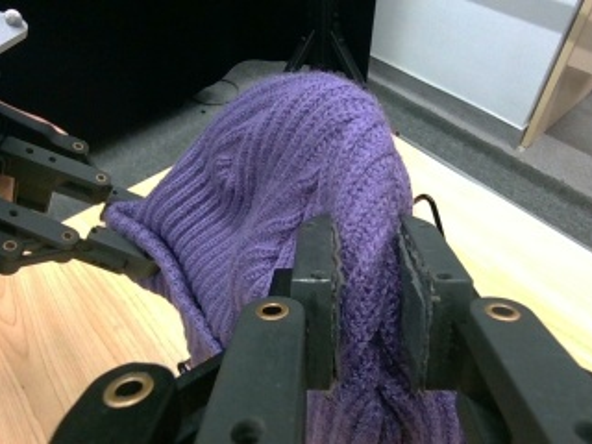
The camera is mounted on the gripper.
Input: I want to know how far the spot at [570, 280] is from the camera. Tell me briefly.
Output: Approximately 14.8 in.
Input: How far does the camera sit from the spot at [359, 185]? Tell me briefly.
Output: About 4.2 in.
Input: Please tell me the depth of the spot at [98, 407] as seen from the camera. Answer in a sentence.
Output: I'd estimate 2.2 in.
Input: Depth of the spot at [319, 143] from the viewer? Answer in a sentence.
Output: The camera is 5.0 in from the spot at [319, 143].
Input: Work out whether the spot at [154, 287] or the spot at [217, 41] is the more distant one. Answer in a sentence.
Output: My answer is the spot at [217, 41].
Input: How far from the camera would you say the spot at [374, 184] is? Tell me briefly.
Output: Roughly 4.2 in from the viewpoint.
